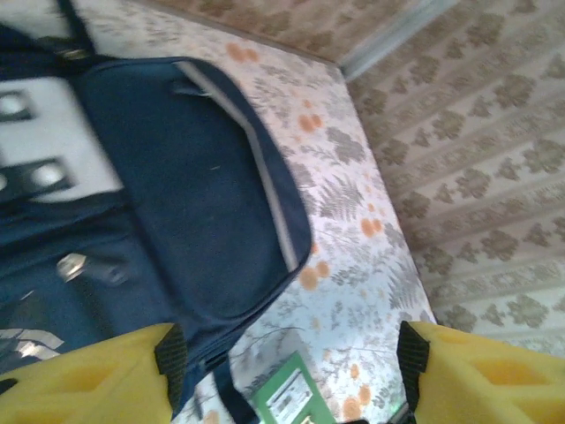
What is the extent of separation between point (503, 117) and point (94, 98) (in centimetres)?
73.3

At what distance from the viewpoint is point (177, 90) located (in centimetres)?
30.8

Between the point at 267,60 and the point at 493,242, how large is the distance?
0.597 metres

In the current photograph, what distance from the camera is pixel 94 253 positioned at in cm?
22.8

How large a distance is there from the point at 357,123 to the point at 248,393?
63.0 centimetres

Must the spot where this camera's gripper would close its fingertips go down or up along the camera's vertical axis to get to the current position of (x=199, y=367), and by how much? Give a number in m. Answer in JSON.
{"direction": "down", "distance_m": 0.103}

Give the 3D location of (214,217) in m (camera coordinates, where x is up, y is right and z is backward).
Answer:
(-0.004, -0.060, -0.292)

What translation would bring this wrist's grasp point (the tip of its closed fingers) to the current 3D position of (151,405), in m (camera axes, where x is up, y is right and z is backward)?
(-0.007, -0.031, 0.020)

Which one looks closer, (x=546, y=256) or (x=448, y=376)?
(x=448, y=376)

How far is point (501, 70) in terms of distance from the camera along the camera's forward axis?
2.234 ft

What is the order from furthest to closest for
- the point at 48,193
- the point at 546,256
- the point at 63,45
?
1. the point at 546,256
2. the point at 63,45
3. the point at 48,193

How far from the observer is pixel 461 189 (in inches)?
29.81

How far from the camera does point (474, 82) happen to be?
71.6 cm

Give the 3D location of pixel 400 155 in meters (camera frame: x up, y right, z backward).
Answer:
(0.140, 0.283, -0.846)

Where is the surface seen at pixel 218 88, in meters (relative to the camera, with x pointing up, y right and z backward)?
(0.116, -0.063, -0.323)

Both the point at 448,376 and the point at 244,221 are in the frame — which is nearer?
the point at 448,376

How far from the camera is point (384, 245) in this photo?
71.6 cm

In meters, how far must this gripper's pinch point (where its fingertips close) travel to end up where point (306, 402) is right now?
0.400

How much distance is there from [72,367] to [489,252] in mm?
819

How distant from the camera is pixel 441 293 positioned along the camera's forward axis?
80.9 cm

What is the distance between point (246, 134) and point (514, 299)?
69.0 centimetres

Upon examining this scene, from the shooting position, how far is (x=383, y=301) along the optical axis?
25.41 inches

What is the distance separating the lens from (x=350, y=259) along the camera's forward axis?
0.622 meters

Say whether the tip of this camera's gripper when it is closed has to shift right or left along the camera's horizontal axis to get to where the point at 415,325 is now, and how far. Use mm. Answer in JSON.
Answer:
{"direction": "right", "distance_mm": 30}

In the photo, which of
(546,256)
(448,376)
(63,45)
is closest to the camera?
(448,376)

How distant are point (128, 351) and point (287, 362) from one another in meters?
0.396

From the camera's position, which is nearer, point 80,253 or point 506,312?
point 80,253
